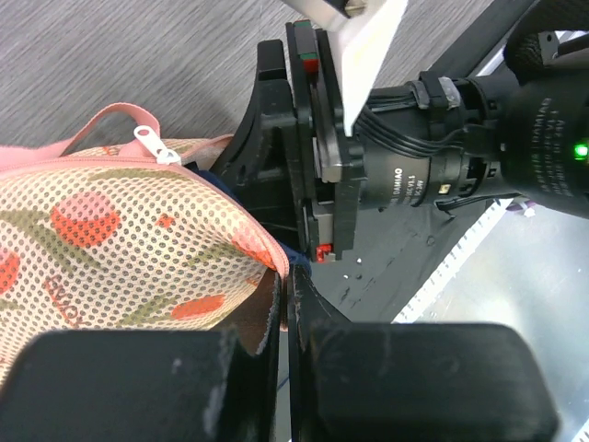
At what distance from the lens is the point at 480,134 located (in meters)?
0.147

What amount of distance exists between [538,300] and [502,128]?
0.358 m

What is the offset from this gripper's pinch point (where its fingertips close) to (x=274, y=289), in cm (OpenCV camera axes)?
(-0.3, 0.2, -4.1)

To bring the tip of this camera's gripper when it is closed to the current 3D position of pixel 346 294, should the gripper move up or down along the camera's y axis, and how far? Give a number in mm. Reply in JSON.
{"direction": "down", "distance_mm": 44}

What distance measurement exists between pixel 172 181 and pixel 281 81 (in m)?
0.060

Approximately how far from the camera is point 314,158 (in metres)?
0.134

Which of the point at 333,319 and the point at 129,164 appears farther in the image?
the point at 129,164

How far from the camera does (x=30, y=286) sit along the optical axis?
15.5 cm

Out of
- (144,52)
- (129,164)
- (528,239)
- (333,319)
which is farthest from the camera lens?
(528,239)

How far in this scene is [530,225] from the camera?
15.26 inches

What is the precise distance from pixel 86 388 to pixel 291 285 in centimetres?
8.6

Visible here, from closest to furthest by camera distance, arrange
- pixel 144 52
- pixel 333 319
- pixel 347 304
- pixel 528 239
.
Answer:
pixel 333 319
pixel 144 52
pixel 347 304
pixel 528 239

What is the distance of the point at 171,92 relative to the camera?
0.804 feet

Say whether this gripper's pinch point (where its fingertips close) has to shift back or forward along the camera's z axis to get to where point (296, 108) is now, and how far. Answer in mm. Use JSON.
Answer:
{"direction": "back", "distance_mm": 25}

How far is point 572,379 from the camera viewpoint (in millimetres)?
458

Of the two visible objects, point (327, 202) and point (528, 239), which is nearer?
point (327, 202)

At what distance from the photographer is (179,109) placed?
248mm

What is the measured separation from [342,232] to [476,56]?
0.271 m

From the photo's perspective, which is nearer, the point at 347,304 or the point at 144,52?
the point at 144,52

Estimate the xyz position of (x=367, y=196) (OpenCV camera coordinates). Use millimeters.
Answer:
(32, -12, 160)

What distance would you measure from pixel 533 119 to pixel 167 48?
21.9 centimetres

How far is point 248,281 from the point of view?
154 mm

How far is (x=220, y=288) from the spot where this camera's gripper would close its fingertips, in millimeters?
31

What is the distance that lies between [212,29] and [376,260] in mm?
225

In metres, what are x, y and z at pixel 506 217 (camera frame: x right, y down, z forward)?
(0.220, -0.005, 0.373)

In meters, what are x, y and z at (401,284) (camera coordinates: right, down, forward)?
(0.099, 0.057, 0.336)

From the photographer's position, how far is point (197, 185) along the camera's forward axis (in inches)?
5.84
